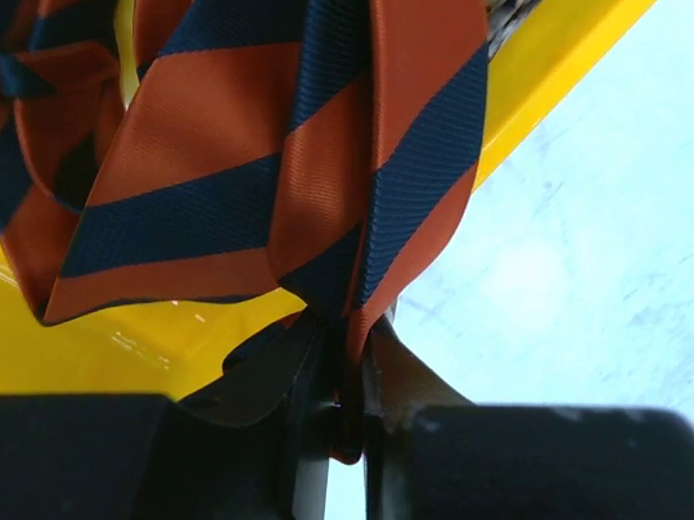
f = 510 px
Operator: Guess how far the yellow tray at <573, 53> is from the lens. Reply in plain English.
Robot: Approximately 6.7 inches.
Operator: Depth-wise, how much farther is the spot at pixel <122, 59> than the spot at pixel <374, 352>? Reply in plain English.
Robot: Just about 3.7 inches.
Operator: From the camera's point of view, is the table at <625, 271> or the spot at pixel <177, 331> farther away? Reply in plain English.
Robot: Probably the table at <625, 271>.
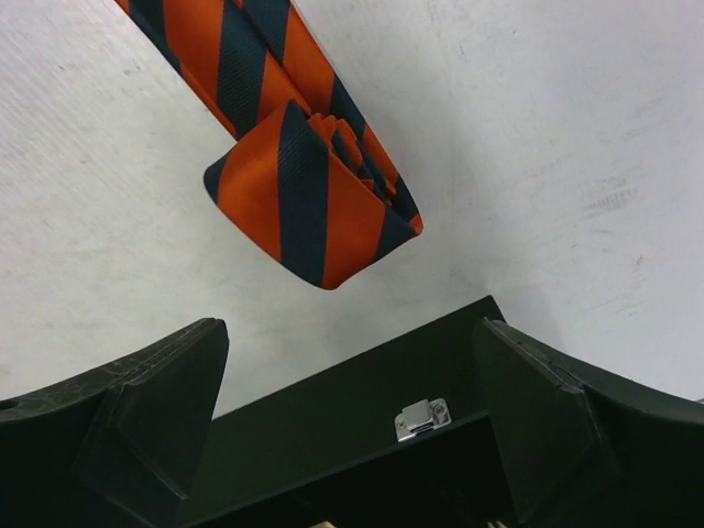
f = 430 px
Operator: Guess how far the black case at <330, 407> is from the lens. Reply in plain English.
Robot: Approximately 11.0 inches.
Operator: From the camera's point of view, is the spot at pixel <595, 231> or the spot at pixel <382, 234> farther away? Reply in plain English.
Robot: Probably the spot at pixel <595, 231>.
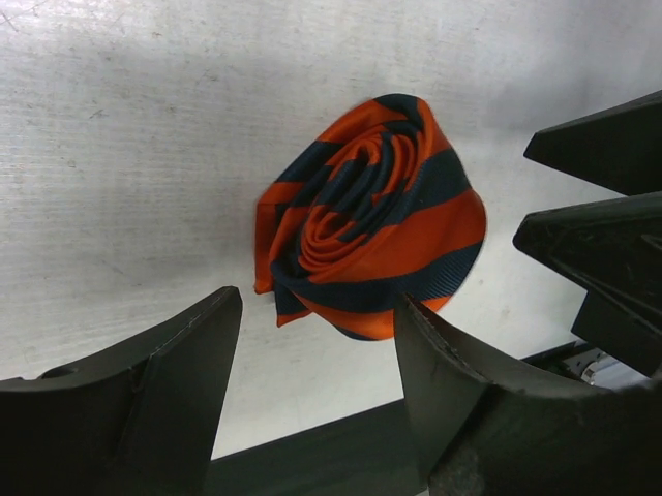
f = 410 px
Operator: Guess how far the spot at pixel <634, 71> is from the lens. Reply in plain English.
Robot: Approximately 11.1 inches.
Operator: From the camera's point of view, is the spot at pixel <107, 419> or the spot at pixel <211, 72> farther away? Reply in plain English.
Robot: Probably the spot at pixel <211, 72>.
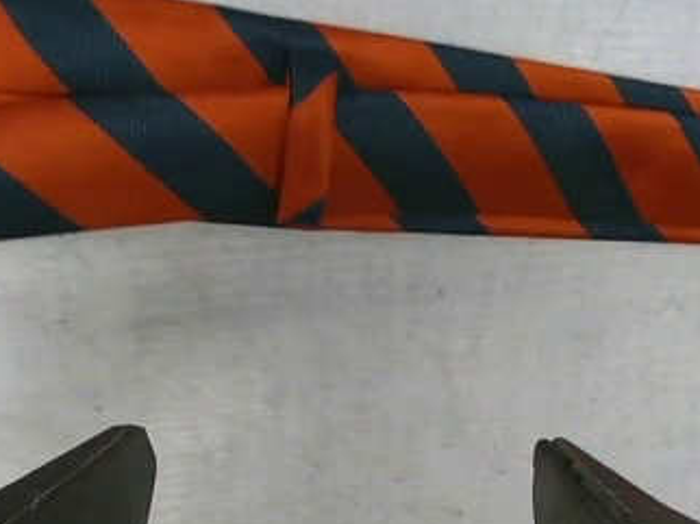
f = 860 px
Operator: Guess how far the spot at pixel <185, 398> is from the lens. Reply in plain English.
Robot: Approximately 9.7 inches.
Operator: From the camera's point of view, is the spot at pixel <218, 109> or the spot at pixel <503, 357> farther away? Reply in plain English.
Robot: Probably the spot at pixel <503, 357>.
